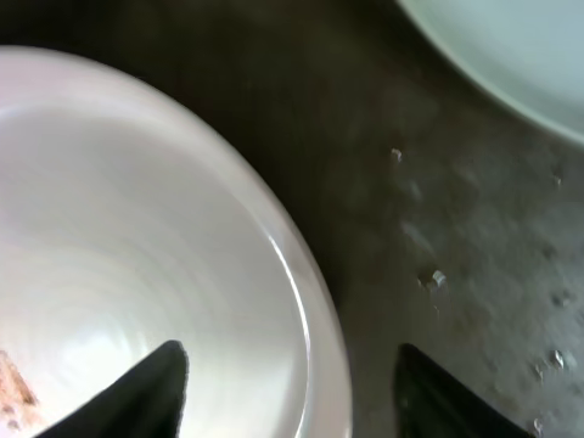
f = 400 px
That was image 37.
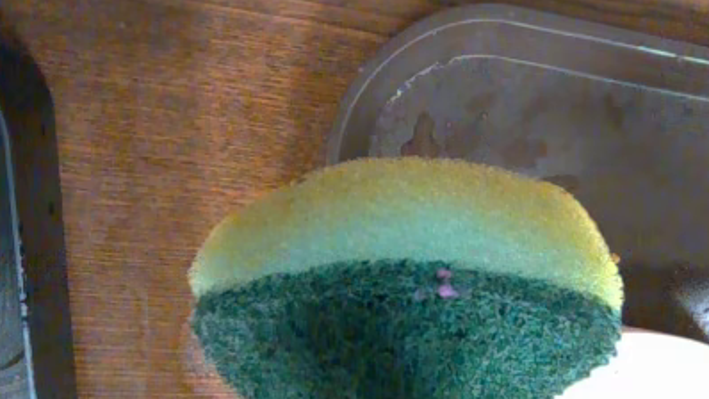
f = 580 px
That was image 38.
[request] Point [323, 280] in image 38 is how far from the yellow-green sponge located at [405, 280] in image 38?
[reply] It's about 1 centimetre.
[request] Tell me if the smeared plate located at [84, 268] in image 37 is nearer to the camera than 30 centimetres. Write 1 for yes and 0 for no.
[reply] 1
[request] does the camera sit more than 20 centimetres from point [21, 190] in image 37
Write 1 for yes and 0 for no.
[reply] 0
